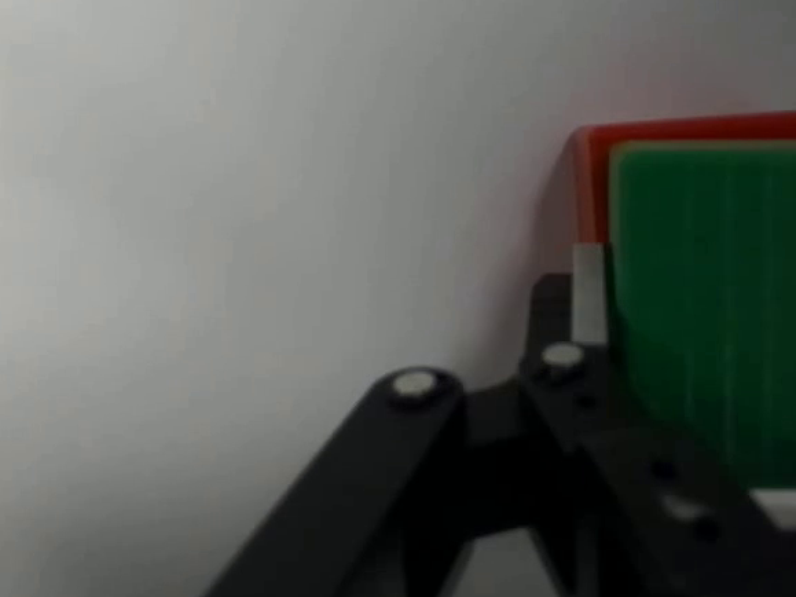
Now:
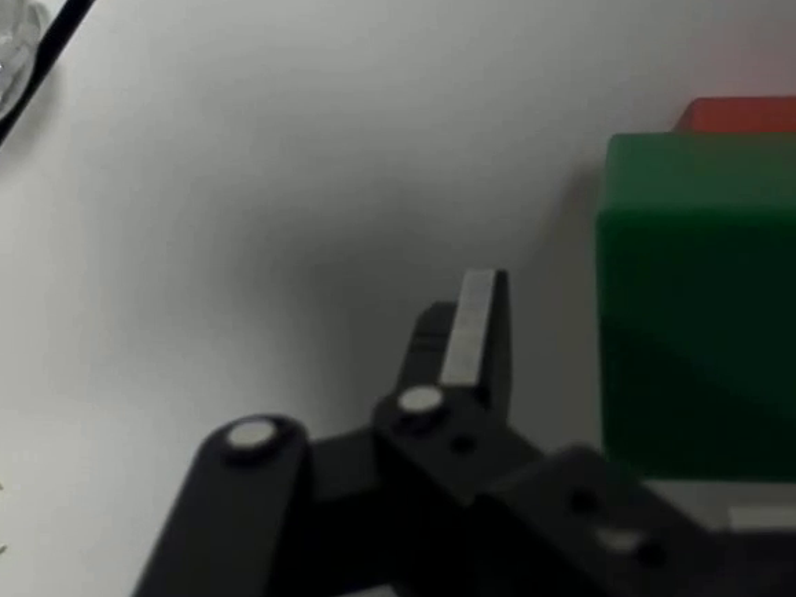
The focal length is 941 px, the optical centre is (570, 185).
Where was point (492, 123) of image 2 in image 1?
[363, 170]
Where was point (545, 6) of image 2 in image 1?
[416, 40]
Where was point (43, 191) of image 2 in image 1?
out of view
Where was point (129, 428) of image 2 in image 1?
out of view
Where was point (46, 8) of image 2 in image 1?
out of view
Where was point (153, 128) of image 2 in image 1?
out of view
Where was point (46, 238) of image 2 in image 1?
out of view
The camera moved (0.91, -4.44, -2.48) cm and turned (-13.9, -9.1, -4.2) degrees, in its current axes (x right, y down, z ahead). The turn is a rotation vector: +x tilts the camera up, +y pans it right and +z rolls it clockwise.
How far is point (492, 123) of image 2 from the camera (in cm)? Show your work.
Same point in image 1: (363, 170)
Lens distortion: small
Corrected for the turn = (363, 170) rotated by (13.9, 9.1, 4.2) degrees = (522, -71)
Parallax in y = -71 - 123 = -194 px
Pixels from centre = -71 - 185 = -256 px
Depth = (focal length * move down - pixels from centre * move ahead) / parallax = (941 * (-4.44) - (-256) * (-2.48)) / (-194) = (-4178.04 - 634.88) / (-194) = -4812.92 / (-194) = 24.8 cm
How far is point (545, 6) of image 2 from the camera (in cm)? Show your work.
Same point in image 1: (416, 40)
Lens distortion: small
Corrected for the turn = (416, 40) rotated by (13.9, 9.1, 4.2) degrees = (582, -211)
Parallax in y = -211 - 6 = -217 px
Pixels from centre = -211 - 185 = -396 px
Depth = (focal length * move down - pixels from centre * move ahead) / parallax = (941 * (-4.44) - (-396) * (-2.48)) / (-217) = (-4178.04 - 982.08) / (-217) = -5160.12 / (-217) = 23.8 cm
